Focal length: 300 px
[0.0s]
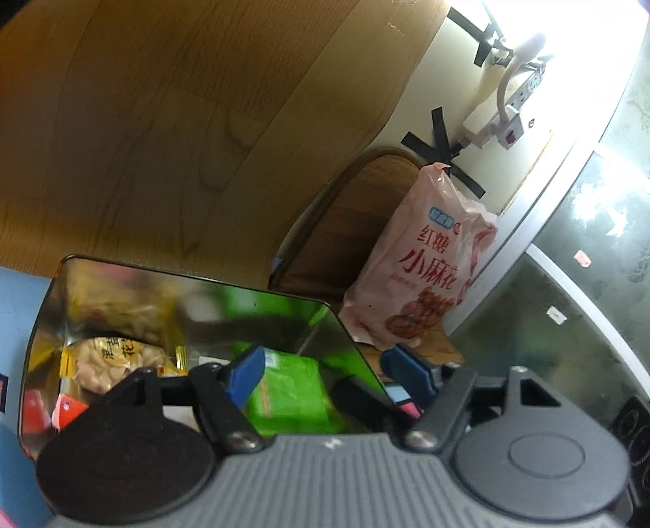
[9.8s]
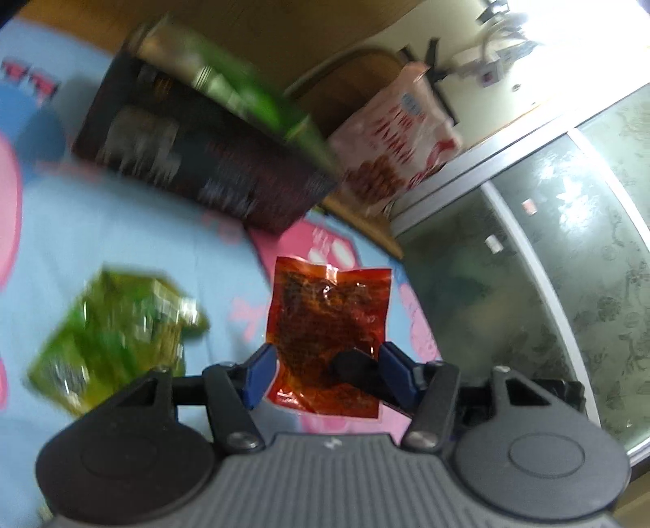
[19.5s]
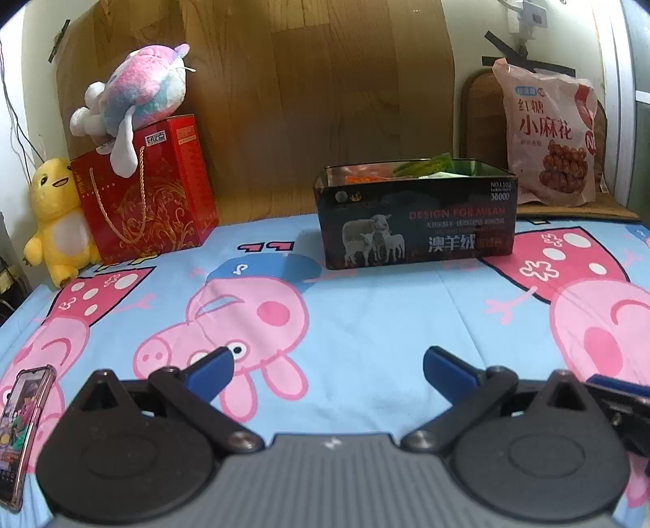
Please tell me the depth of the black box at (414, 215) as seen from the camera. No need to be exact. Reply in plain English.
About 263 mm.
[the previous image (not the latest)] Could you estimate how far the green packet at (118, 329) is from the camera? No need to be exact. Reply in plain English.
It's roughly 112 mm from the lens.
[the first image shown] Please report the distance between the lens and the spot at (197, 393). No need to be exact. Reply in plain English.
About 77 mm.
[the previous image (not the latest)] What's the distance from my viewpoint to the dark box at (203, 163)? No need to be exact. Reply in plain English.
176 mm from the camera.
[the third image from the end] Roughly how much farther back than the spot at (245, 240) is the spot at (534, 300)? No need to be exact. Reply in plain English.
About 162 mm.
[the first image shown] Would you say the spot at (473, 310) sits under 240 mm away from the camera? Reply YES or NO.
NO
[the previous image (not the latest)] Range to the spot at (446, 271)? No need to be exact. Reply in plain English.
The depth is 614 mm.
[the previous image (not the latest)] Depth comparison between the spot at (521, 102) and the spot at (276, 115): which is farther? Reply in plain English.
It would be the spot at (521, 102).
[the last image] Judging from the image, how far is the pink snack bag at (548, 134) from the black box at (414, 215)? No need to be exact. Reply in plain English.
About 294 mm.
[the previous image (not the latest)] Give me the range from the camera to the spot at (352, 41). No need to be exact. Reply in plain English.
Roughly 293 mm from the viewpoint.
